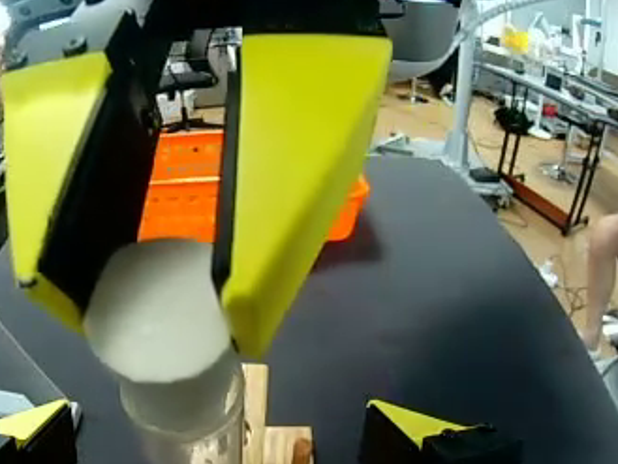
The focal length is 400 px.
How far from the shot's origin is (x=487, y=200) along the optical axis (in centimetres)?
223.8

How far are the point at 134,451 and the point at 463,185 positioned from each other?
594 millimetres

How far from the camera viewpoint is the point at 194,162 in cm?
52.6

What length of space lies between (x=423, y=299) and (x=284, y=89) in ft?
1.16

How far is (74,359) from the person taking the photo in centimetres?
29.3

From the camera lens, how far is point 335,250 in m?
0.45

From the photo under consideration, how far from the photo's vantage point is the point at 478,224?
52.1 cm

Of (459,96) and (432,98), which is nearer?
(459,96)

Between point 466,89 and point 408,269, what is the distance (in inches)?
83.43

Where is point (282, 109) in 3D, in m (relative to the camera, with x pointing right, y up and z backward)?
(-0.004, 0.023, -0.071)

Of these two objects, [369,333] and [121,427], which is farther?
[369,333]

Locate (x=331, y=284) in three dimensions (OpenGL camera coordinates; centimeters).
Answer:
(2.3, -5.2, -40.1)

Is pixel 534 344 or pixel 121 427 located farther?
pixel 534 344

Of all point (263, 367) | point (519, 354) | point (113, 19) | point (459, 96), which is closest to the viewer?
point (113, 19)

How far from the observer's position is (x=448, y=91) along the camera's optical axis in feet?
14.29

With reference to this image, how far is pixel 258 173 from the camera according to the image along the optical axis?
0.07 m

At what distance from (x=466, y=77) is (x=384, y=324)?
86.86 inches

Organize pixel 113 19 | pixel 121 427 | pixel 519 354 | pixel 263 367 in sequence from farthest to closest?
pixel 519 354 → pixel 121 427 → pixel 263 367 → pixel 113 19

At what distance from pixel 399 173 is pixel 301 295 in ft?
1.09

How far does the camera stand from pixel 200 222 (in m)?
0.43

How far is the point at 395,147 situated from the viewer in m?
2.46

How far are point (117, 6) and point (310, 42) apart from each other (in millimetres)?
56

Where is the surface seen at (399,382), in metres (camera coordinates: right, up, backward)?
(0.078, -0.119, -0.304)
